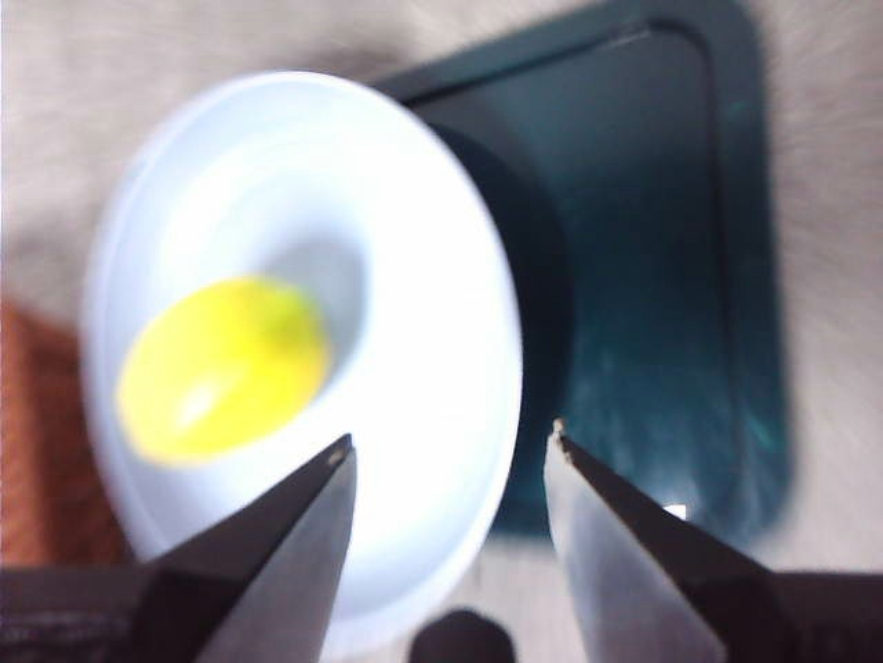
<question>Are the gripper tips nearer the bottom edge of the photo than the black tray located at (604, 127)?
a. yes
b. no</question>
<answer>a</answer>
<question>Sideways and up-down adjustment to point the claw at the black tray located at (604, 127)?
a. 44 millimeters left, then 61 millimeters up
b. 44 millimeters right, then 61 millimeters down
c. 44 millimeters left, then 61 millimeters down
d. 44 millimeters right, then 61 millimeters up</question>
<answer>d</answer>
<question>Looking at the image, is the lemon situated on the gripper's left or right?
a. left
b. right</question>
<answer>a</answer>
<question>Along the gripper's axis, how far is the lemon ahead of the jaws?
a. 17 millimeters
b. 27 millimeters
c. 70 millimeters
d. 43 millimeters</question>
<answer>c</answer>
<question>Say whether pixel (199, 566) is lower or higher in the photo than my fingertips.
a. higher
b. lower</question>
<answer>b</answer>
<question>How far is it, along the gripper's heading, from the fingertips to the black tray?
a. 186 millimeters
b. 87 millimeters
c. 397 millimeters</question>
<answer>b</answer>
